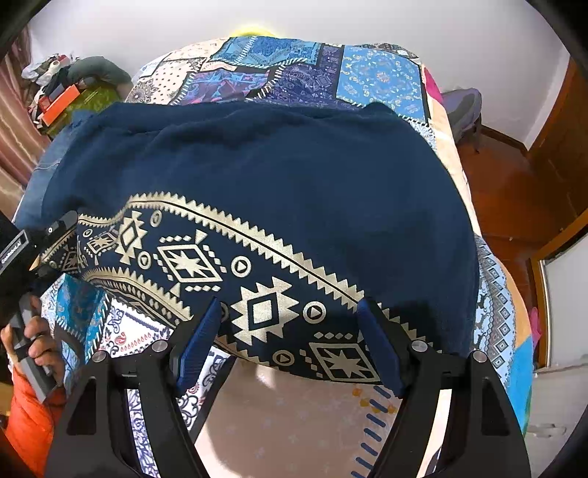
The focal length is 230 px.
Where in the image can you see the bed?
(493, 279)

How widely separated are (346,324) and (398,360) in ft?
0.15

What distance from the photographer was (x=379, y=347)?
78 mm

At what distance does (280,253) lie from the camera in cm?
12.2

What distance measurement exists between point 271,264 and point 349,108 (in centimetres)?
36.1

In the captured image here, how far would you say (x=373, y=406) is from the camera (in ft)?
0.35

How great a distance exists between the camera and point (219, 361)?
133 millimetres

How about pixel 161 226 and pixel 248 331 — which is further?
pixel 161 226

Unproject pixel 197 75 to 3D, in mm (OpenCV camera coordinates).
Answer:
(-194, -362, 364)

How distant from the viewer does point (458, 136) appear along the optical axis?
849 mm

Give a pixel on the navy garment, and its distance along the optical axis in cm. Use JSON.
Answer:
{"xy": [294, 191], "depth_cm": 13.1}

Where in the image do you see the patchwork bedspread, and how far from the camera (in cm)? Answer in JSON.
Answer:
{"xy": [279, 74], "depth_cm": 35.1}

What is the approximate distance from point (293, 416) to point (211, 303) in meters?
0.08

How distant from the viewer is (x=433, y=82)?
14.90 inches

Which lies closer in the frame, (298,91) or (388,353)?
(388,353)

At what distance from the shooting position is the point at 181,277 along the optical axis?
128 mm

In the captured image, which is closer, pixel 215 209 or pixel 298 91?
pixel 215 209

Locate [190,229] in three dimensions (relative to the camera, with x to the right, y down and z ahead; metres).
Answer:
(-0.061, -0.009, 0.134)

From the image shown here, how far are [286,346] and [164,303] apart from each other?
0.273 feet

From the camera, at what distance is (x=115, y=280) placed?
0.14 meters
